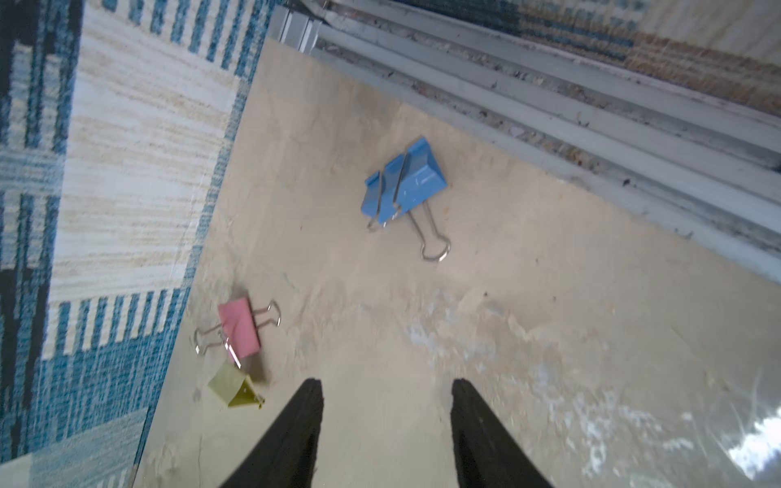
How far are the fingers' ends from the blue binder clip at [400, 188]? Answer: ~108 millimetres.
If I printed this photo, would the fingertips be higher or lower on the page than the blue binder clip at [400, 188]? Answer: Lower.
